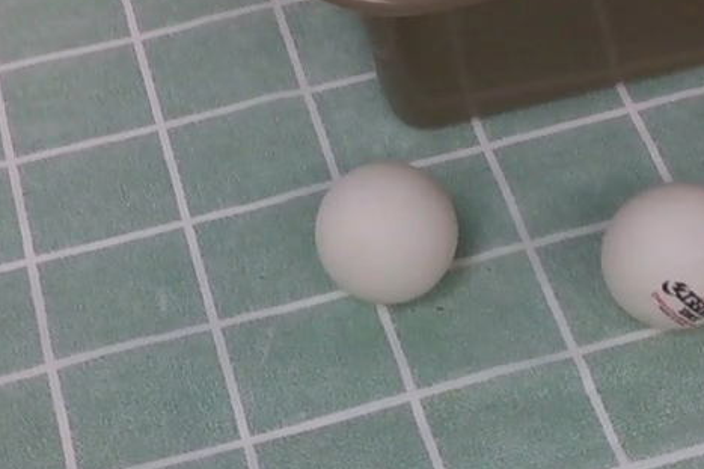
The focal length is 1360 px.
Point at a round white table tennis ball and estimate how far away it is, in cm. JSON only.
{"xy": [679, 252], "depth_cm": 35.9}
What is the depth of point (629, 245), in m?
0.367
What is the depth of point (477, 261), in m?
0.402
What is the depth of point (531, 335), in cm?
38.9
